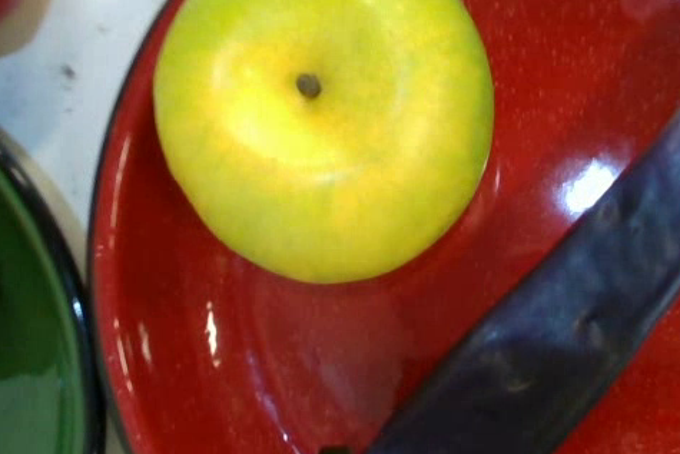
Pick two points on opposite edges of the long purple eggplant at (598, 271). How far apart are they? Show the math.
Actual span ≈ 3.2 cm
Opposite edges: (564, 240), (656, 323)
Span in the image = sqrt((656 - 564)^2 + (323 - 240)^2) = 124 px
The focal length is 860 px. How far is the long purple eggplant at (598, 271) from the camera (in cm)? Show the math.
Distance from the camera = focal length * actual span / span in the image = 860 * 3.2 / 124 = 22.2 cm
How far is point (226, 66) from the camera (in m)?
0.199
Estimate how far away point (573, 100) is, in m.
0.253
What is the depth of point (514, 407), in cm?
22.4
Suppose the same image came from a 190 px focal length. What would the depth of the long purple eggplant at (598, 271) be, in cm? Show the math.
Distance from the camera = focal length * actual span / span in the image = 190 * 3.2 / 124 = 4.9 cm
